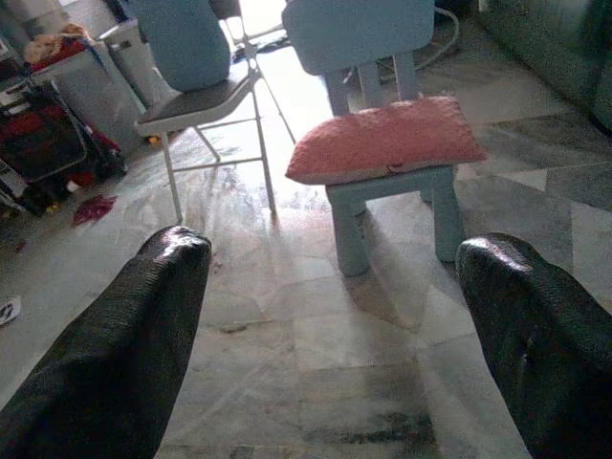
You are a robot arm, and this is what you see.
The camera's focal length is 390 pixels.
Seen from the camera, the pillow @ <388, 139> lies at a depth of 33.8 inches.
The 3D distance between the surface at <369, 256> and the pillow @ <388, 139> comes to 14.2 inches.
Seen from the camera, the surface at <369, 256> lies at a depth of 43.1 inches.
